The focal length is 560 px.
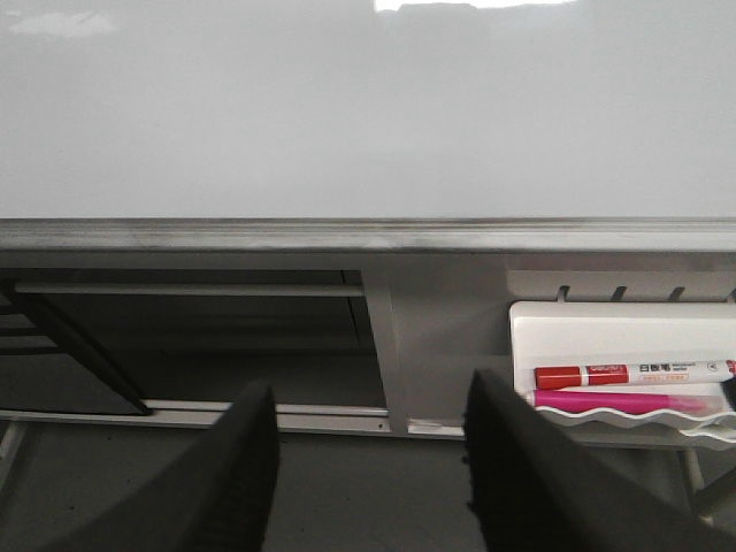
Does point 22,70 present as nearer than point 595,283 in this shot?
Yes

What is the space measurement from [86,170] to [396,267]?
0.190 metres

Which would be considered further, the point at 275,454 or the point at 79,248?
the point at 79,248

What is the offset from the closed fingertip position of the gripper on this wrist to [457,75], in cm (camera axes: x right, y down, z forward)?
(4.0, -12.4, 15.8)

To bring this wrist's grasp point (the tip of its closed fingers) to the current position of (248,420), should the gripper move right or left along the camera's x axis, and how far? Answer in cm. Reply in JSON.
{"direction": "left", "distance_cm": 2.1}

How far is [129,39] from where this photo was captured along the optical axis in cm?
29.2

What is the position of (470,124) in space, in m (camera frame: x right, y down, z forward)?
(0.050, -0.071, 0.287)

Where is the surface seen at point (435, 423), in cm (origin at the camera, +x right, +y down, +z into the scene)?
(7.3, 18.6, 65.6)

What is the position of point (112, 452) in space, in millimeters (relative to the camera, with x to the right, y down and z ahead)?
(-514, 372, 1122)

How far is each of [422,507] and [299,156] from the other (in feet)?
2.829

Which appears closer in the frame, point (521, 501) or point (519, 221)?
point (521, 501)

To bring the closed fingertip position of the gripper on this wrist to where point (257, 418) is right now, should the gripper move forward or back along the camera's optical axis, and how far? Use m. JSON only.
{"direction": "back", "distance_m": 0.021}

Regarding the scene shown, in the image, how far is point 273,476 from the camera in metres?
0.108

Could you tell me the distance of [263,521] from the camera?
0.336ft

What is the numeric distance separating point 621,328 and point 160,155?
0.343 meters

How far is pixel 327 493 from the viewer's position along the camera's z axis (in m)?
1.036

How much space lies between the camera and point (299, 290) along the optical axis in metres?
0.436

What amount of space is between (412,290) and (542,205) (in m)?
0.143

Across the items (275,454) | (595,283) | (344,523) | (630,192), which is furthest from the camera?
(344,523)

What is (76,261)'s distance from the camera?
0.375m

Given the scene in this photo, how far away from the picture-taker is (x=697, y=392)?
1.337 ft

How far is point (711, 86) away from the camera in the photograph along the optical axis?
10.30 inches

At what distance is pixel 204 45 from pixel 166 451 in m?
1.004

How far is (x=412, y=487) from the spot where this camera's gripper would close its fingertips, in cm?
98.6

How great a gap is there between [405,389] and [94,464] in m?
0.830

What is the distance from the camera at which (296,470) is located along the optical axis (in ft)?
3.498

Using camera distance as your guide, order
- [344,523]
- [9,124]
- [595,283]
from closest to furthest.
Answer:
[9,124] < [595,283] < [344,523]
